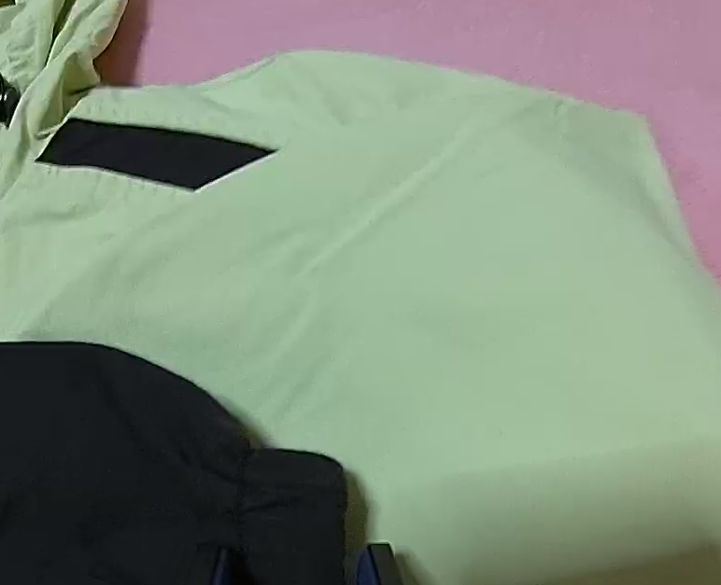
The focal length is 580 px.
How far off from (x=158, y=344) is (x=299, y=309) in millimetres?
42

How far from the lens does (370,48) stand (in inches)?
9.27

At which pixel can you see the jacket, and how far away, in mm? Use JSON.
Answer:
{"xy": [385, 292], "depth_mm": 154}

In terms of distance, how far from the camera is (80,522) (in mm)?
126

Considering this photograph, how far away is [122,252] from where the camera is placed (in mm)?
177

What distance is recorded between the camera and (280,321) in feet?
0.51

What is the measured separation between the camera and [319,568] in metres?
0.11

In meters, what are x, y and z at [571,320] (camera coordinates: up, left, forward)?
(-0.005, -0.052, 0.138)

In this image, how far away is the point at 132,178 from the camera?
0.20 meters

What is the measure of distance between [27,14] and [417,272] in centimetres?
24.8

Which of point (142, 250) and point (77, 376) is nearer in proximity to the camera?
point (77, 376)

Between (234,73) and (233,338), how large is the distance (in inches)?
5.24

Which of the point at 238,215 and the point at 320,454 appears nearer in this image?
the point at 320,454

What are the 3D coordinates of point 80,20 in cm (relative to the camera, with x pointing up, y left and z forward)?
(14.9, 13.5, 25.1)

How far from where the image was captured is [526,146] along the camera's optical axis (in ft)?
0.59

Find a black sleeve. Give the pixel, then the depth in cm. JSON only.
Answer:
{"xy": [30, 516], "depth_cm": 12.8}

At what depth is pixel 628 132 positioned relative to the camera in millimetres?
186

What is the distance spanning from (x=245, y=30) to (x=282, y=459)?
21.8 cm

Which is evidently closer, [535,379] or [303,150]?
[535,379]
